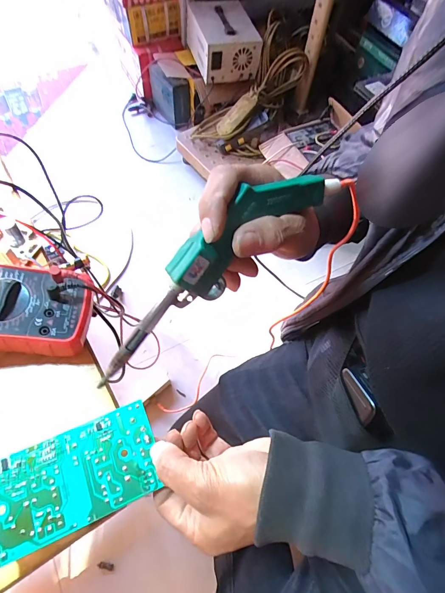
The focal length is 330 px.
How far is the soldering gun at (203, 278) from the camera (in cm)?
23.8
